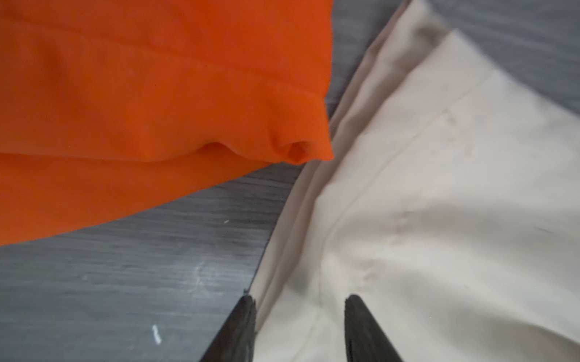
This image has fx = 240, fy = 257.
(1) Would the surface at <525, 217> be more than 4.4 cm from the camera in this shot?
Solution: Yep
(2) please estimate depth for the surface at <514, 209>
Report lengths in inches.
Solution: Approximately 4.2 in
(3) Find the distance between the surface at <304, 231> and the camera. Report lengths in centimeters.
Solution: Approximately 11.4 cm
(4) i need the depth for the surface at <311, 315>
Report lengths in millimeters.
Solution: Approximately 124 mm
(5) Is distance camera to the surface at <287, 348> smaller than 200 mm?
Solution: Yep
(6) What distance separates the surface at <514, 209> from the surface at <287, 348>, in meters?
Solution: Approximately 0.125 m
